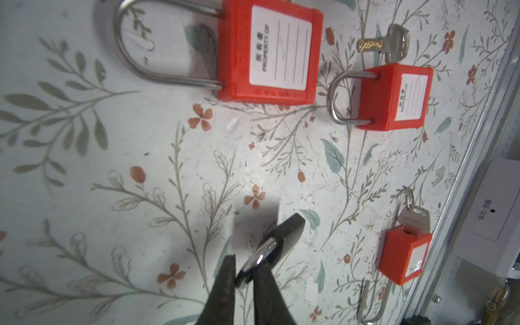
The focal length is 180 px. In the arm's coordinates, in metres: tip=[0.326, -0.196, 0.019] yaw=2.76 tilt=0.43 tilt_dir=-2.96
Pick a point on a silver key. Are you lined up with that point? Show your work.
Silver key: at (392, 44)
Spot straight below the gripper: (230, 241)
Gap right in the image ≈ 0.124 m
Gap up in the image ≈ 0.117 m
Image right, in the arm's axes = (cos(yaw), sin(yaw)) = (cos(2.76), sin(2.76)) = (-0.928, 0.372)
Image up, in the arm's axes = (-sin(yaw), cos(yaw)) = (-0.372, -0.928)
Move = gap right × image right + gap up × image up = 0.124 × (-0.928, 0.372) + 0.117 × (-0.372, -0.928) = (-0.159, -0.062) m
Target = tip + move = (0.326, -0.196) + (-0.159, -0.062) = (0.167, -0.258) m
Length of the move = √((-0.159)² + (-0.062)²) = 0.171 m
Lined up (within 0.02 m)? 0.171 ≥ 0.02, so no
